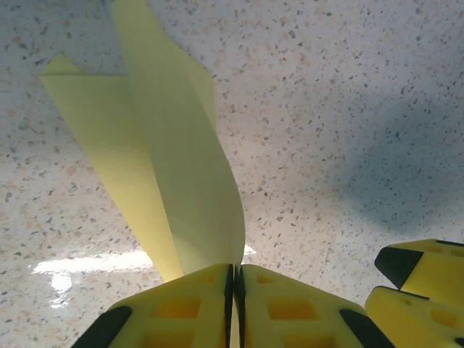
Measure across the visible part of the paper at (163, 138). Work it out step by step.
Physical size ≈ 7.0 cm
Endpoints: (101, 177), (214, 108)
Apparent size = √((214 − 101)² + (177 − 108)²) = 132 px
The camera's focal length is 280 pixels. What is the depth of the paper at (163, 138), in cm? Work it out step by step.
Depth = focal length × physical size / apparent size = 280 × 7.0 / 132 = 14.8 cm
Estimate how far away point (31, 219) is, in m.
0.14
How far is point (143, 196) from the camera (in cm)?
15.2
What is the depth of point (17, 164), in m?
0.13
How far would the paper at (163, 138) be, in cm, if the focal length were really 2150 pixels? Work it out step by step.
Depth = focal length × physical size / apparent size = 2150 × 7.0 / 132 = 114.0 cm
